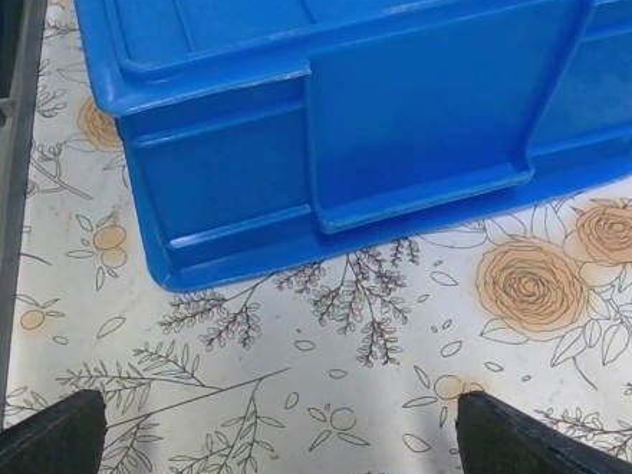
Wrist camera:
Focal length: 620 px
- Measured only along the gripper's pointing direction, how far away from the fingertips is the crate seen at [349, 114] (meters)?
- 0.084 metres
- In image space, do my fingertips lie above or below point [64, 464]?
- above
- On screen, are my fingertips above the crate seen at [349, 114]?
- no
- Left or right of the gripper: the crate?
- right
